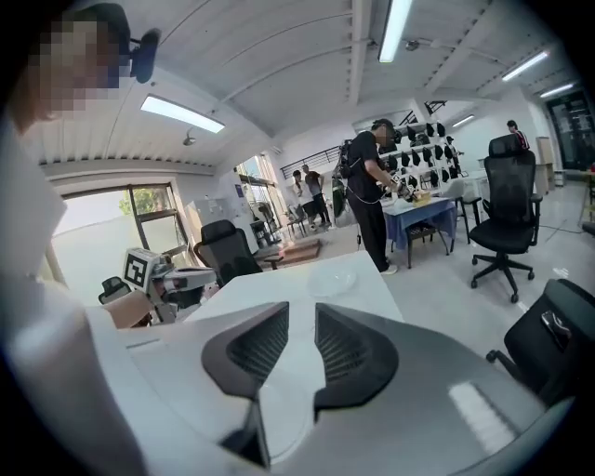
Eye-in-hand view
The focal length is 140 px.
In this picture, how far from the camera is the surface at (273, 243)?
[a] 418 centimetres [b] 603 centimetres [c] 290 centimetres

[a]

Checking: how far is the surface at (220, 213) from my camera right now?
[a] 988 centimetres [b] 295 centimetres [c] 540 centimetres [d] 1809 centimetres

[b]

How far away does the surface at (280, 107) sit from the point where this was shot?
[a] 133 centimetres [b] 207 centimetres

[b]

Let me know the depth of the surface at (337, 111).
[a] 130 centimetres [b] 242 centimetres

[b]

